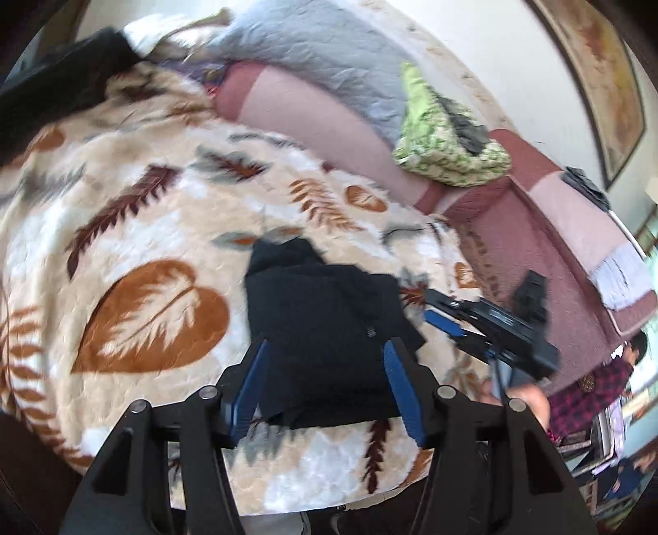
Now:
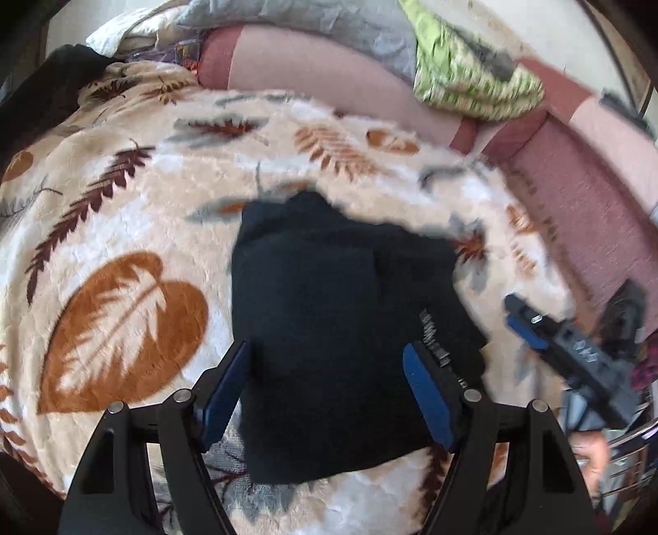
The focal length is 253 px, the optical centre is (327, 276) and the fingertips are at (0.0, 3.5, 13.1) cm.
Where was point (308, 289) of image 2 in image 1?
[306, 307]
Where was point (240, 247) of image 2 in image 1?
[252, 272]
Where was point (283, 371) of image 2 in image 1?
[286, 364]
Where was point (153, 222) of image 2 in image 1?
[185, 237]
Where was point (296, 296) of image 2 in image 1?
[297, 308]
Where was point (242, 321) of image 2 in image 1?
[256, 323]
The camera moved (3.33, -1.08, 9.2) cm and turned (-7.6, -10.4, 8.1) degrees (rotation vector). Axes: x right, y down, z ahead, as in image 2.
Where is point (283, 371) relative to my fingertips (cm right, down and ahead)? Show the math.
In image 1: (286, 364)
Lens distortion: small
Corrected for the turn = (286, 364) rotated by (7.6, 10.4, -8.1) degrees = (343, 329)
Disparity in x = 343 - 283 = 60 px
Pixels from centre = 343 - 327 = 16 px
Depth = (focal length · move right - pixels from centre · move ahead) / disparity = (253 · 3.33 - 16 · 9.2) / 60 = (842.49 - 147.2) / 60 = 695.29 / 60 = 11.6 cm
Right of the camera ≈ -2.2 cm
Down from the camera ≈ 4.7 cm
Offset = (right, down, depth) - fingertips = (-2.2, 4.7, 11.6) - (0.0, 3.5, 13.1) = (-2.2, 1.2, -1.5) cm
Between the fingers? maybe
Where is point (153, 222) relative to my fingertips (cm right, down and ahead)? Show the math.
In image 1: (185, 237)
Lens distortion: too large to triangulate
Depth by eye ≈ 18.1 cm
Right of the camera ≈ -15.4 cm
Down from the camera ≈ -4.8 cm
Offset = (right, down, depth) - fingertips = (-15.4, -4.8, 18.1) - (0.0, 3.5, 13.1) = (-15.4, -8.3, 5.0) cm
Between the fingers? no
